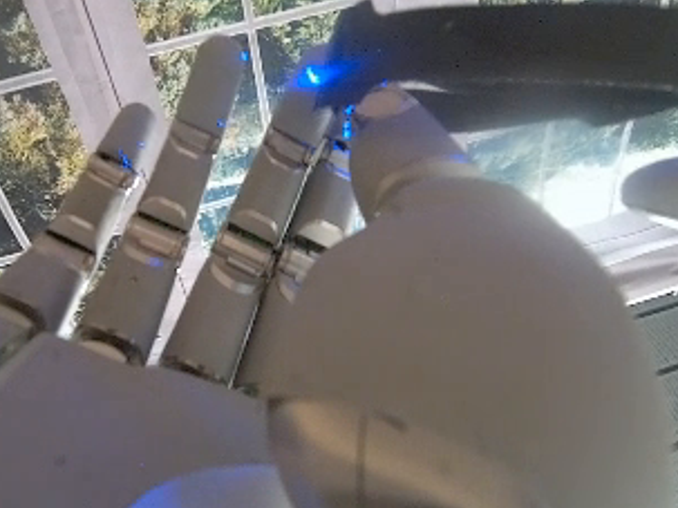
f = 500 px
Between pixel (92,133) and pixel (202,504), the one that comes first in depth is pixel (202,504).
Pixel (242,137) appears at a camera distance of 595 millimeters.
The distance from the camera to pixel (115,48) is 489 millimeters.
In the depth comparison of pixel (665,336) and pixel (576,209), the closer one is pixel (576,209).
The range from the camera to pixel (211,135) is 122 millimeters.
